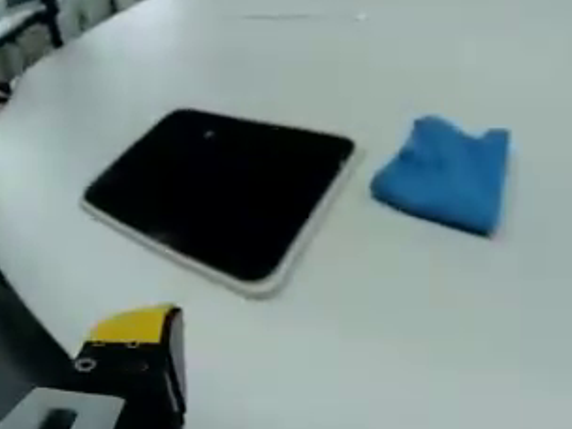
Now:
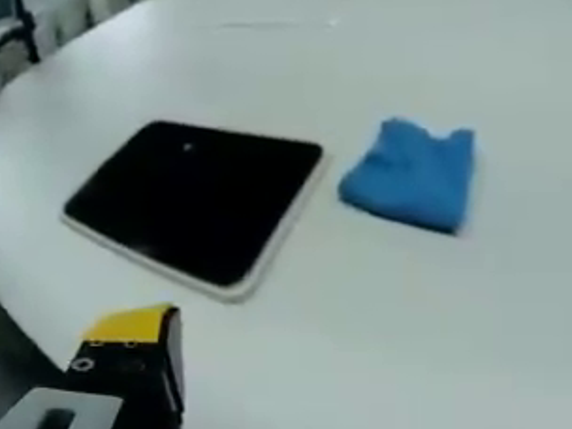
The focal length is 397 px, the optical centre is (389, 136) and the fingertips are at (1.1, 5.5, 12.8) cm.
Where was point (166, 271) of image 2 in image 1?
[190, 264]
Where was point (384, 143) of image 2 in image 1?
[417, 141]
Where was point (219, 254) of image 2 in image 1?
[246, 249]
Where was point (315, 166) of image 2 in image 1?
[345, 161]
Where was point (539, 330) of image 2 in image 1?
[565, 336]
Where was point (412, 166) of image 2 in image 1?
[445, 165]
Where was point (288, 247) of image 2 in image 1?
[317, 244]
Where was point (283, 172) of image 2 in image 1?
[312, 166]
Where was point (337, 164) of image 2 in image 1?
[369, 160]
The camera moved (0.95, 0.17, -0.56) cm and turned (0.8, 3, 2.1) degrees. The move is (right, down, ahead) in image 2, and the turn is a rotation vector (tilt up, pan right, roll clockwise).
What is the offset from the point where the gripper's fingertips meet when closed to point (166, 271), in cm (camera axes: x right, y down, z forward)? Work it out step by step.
In image 1: (190, 264)
Lens distortion: too large to triangulate
Estimated depth ≈ 23.2 cm
Right of the camera ≈ -15.5 cm
Down from the camera ≈ 9.4 cm
Offset = (right, down, depth) − fingertips = (-15.5, 9.4, 23.2) − (1.1, 5.5, 12.8) = (-16.6, 3.9, 10.4) cm
If I closed now, would that point be between the fingertips? no
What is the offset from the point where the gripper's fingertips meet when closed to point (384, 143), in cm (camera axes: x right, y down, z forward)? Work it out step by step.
In image 1: (417, 141)
Lens distortion: small
With the camera's turn undone = (417, 141) rotated by (-0.8, -3, -2.1) degrees = (396, 146)
Disparity in x = 396 − 384 = 12 px
Pixels from centre = 396 − 389 = 7 px
Depth = (focal length × move right − pixels from centre × move ahead) / disparity = (397 × 0.95 − 7 × (-0.56)) / 12 = (377.15 − (-3.92)) / 12 = 381.07 / 12 = 31.8 cm
Right of the camera = (x − centre x) × depth / focal length = (384 − 389) × 31.8 / 397 = -0.4 cm
Down from the camera = (y − centre y) × depth / focal length = (143 − 136) × 31.8 / 397 = 0.6 cm
Offset = (right, down, depth) − fingertips = (-0.4, 0.6, 31.8) − (1.1, 5.5, 12.8) = (-1.5, -4.9, 19.0) cm
If I closed now, would that point be between the fingertips? no
